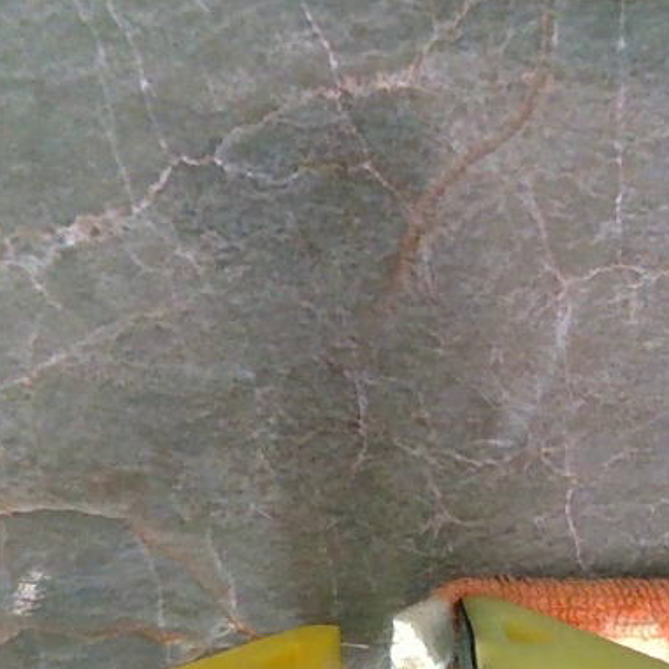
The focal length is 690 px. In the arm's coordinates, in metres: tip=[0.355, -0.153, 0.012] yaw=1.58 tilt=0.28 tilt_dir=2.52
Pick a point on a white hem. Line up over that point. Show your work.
White hem: at (424, 659)
Going straight down, the gripper lands at: (397, 634)
Error right in the picture ≈ 0.003 m
Error up in the picture ≈ -0.001 m
Picture right, in the arm's axes = (cos(yaw), sin(yaw)) = (cos(1.58), sin(1.58)) = (-0.009, 1.000)
Picture up, in the arm's axes = (-sin(yaw), cos(yaw)) = (-1.000, -0.009)
Move = error right * picture right + error up * picture up = 0.003 * (-0.009, 1.000) + (-0.001) * (-1.000, -0.009) = (0.001, 0.003) m
Goal = tip + move = (0.355, -0.153) + (0.001, 0.003) = (0.356, -0.150) m
Distance to move = sqrt(0.001^2 + 0.003^2) = 0.003 m
Already lined up (within 0.02 m)? 0.003 < 0.02, so yes
